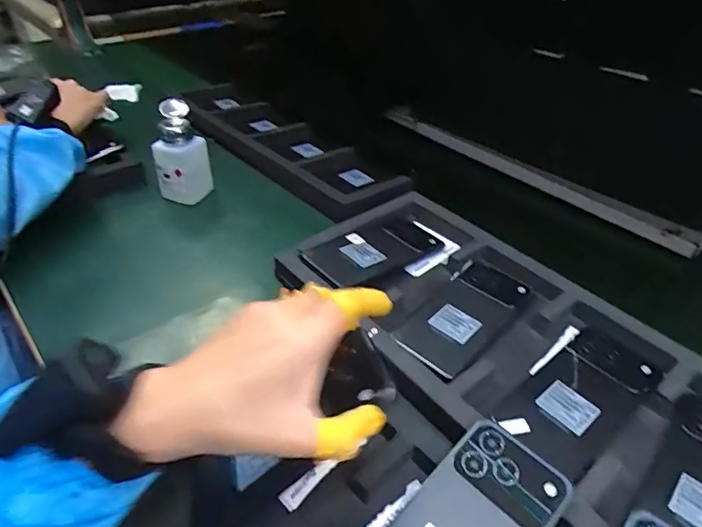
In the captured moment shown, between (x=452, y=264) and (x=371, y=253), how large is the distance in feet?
0.300

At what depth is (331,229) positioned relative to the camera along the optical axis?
1.882 ft

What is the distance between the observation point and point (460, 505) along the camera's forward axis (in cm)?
32.5

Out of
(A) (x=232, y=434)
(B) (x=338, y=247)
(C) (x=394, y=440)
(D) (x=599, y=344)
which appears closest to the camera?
(A) (x=232, y=434)

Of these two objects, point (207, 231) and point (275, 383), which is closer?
point (275, 383)

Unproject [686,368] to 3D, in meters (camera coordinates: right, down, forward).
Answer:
(0.295, 0.092, 0.432)

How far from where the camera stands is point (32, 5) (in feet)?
4.232

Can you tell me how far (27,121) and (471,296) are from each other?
1.781ft

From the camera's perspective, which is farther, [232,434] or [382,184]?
[382,184]

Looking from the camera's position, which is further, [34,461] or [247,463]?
[247,463]

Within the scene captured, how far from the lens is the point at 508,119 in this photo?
130.1cm

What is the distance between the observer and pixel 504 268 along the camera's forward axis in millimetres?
540

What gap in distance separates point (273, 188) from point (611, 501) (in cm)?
53.2

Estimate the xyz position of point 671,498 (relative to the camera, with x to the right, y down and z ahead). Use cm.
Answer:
(23.0, 16.8, 35.2)

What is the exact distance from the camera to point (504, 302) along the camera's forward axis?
0.503 m

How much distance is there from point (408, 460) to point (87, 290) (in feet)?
1.512

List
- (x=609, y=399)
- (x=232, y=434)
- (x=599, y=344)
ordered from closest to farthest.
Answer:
(x=232, y=434) < (x=609, y=399) < (x=599, y=344)

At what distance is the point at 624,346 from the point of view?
17.99 inches

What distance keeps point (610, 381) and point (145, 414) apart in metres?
0.381

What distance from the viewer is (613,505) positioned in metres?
0.333

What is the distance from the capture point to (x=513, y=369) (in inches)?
17.45

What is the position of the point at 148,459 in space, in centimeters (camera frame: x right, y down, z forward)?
(-10.9, 10.6, 26.4)

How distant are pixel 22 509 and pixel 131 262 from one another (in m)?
0.391
